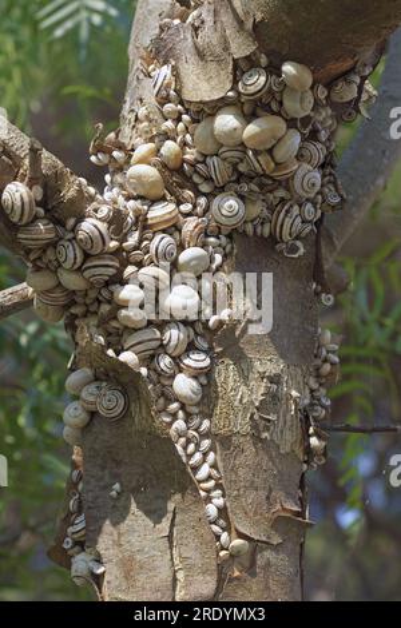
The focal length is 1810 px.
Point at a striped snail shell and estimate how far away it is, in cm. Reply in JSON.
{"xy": [38, 234], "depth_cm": 69.6}
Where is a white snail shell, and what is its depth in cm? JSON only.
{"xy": [263, 132], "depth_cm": 71.2}
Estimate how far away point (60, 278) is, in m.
0.708
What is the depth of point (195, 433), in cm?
70.7
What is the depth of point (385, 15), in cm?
69.7
